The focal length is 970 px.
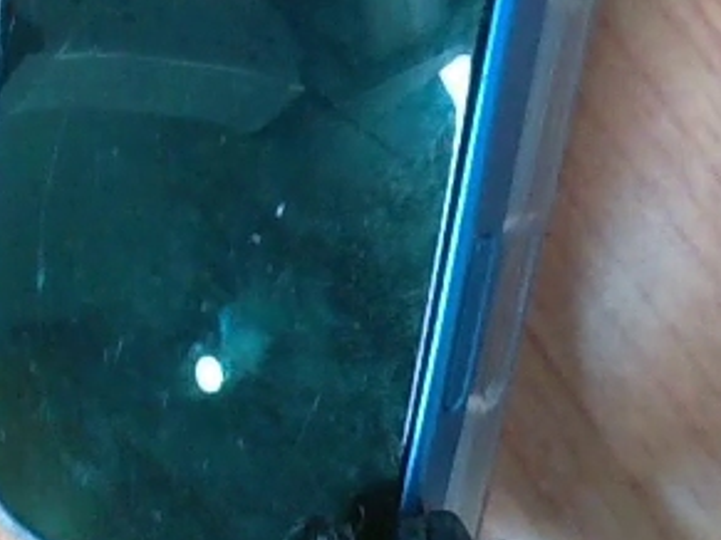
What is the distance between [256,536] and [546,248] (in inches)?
1.75

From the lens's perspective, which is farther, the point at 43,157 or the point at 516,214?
the point at 43,157

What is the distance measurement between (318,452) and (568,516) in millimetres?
28

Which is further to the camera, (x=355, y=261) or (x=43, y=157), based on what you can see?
(x=43, y=157)

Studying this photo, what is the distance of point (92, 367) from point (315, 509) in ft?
0.116

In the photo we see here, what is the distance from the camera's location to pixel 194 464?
112mm

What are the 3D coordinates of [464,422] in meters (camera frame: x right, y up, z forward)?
(0.010, -0.015, 0.097)

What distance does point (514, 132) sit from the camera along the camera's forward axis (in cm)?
8.8

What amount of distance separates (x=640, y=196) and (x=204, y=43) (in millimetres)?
48

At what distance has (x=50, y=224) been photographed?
0.121 meters

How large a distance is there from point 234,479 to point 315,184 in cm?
3.5

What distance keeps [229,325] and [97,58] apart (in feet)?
0.116

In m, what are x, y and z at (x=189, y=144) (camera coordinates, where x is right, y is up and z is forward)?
(-0.019, 0.014, 0.105)

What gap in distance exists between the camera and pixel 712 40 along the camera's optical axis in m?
0.088

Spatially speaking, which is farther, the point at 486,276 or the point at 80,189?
the point at 80,189

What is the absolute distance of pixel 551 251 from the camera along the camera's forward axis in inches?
3.92

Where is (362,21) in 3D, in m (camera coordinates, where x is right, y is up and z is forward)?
(0.000, 0.023, 0.090)

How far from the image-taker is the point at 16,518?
134 mm

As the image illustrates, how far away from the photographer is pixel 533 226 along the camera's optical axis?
0.314 feet

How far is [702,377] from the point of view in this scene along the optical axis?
0.094 meters

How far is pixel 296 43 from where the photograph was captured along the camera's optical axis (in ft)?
0.311
